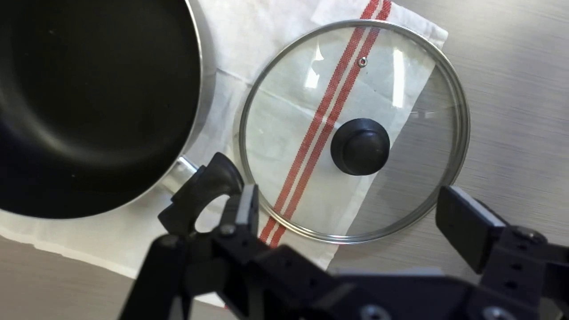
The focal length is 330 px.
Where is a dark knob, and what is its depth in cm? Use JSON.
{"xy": [360, 140], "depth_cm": 33.1}
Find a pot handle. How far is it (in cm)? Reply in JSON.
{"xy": [214, 181], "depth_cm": 26.3}
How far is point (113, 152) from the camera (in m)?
0.361
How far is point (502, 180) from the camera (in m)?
0.383
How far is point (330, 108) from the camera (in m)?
0.354
